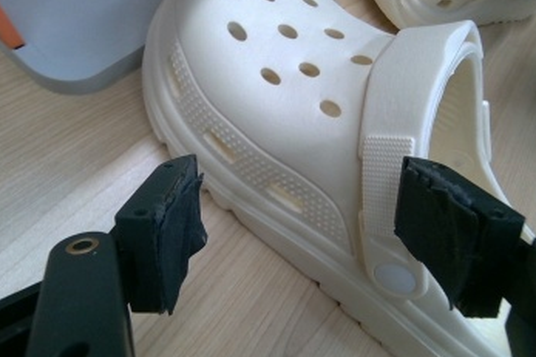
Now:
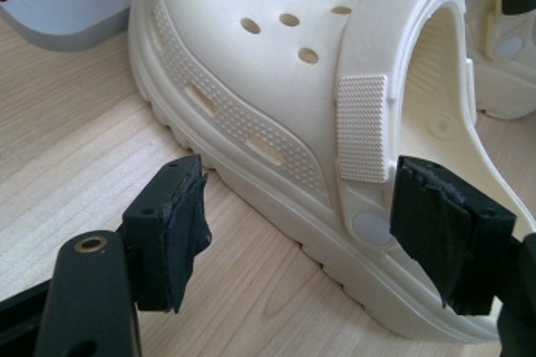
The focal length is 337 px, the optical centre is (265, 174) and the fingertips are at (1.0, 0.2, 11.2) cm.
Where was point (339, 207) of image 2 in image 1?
[359, 254]
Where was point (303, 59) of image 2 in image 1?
[325, 112]
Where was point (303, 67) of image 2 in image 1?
[326, 120]
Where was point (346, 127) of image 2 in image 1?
[372, 185]
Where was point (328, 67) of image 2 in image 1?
[351, 121]
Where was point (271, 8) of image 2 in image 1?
[290, 57]
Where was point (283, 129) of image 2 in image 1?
[304, 180]
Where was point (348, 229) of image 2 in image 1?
[369, 275]
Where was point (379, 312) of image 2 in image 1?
[396, 349]
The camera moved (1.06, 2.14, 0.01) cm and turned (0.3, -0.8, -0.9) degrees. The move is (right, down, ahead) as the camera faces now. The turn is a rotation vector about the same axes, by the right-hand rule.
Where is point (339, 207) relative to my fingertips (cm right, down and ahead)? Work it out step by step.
In image 1: (359, 254)
Lens distortion: small
With the camera's turn undone = (359, 254) rotated by (-0.3, 0.8, 0.9) degrees = (363, 258)
Parallax in y = 258 − 207 = 51 px
Pixels from centre = 258 − 174 = 84 px
Depth = (focal length × move down − pixels from centre × move ahead) / parallax = (337 × 2.14 − 84 × 0.01) / 51 = (721.18 − 0.84) / 51 = 720.34 / 51 = 14.1 cm
Right of the camera = (x − centre x) × depth / focal length = (339 − 265) × 14.1 / 337 = 3.1 cm
Down from the camera = (y − centre y) × depth / focal length = (207 − 174) × 14.1 / 337 = 1.4 cm
Offset = (right, down, depth) − fingertips = (3.1, 1.4, 14.1) − (1.0, 0.2, 11.2) = (2.1, 1.2, 2.9) cm
Would closing now pinch that exact spot? no
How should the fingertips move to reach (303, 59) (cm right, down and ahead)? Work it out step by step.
In image 1: (325, 112)
Lens distortion: small
With the camera's turn undone = (325, 112) rotated by (-0.3, 0.8, 0.9) degrees = (331, 115)
Parallax in y = 115 − 59 = 56 px
Pixels from centre = 115 − 174 = -59 px
Depth = (focal length × move down − pixels from centre × move ahead) / parallax = (337 × 2.14 − (-59) × 0.01) / 56 = (721.18 − (-0.59)) / 56 = 721.77 / 56 = 12.9 cm
Right of the camera = (x − centre x) × depth / focal length = (303 − 265) × 12.9 / 337 = 1.5 cm
Down from the camera = (y − centre y) × depth / focal length = (59 − 174) × 12.9 / 337 = -4.4 cm
Offset = (right, down, depth) − fingertips = (1.5, -4.4, 12.9) − (1.0, 0.2, 11.2) = (0.5, -4.6, 1.7) cm
Would closing now pinch that exact spot? no
